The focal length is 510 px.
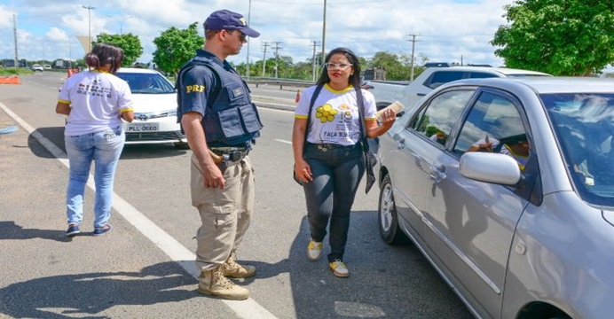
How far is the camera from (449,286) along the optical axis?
3363mm

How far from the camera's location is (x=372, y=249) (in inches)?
175

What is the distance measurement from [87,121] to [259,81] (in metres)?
40.3

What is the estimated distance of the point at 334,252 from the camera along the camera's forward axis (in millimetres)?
3961

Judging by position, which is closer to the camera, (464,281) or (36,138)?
(464,281)

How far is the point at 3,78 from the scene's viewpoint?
39.5m

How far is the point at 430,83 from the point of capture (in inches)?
406

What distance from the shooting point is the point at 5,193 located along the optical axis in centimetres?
595

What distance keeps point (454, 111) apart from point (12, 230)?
4014mm

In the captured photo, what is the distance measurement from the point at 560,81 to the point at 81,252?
12.3 ft

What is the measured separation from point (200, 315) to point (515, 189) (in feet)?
6.59

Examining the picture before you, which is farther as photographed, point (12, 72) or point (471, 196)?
point (12, 72)

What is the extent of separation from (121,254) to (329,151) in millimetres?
1920

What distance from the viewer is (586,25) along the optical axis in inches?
610

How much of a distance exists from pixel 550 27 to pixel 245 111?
15736 mm

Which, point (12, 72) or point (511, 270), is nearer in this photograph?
point (511, 270)

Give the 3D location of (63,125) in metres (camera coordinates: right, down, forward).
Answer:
(-5.98, -0.84, 12.46)

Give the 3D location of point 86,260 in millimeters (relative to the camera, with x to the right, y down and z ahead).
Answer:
(-1738, 801, 4004)

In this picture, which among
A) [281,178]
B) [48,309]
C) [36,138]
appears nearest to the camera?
[48,309]

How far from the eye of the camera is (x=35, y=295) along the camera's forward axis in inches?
134

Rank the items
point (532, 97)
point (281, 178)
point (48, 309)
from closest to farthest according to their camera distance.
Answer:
point (532, 97), point (48, 309), point (281, 178)

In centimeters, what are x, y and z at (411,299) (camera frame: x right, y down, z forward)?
(72, 96, 349)

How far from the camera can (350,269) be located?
3.99 m
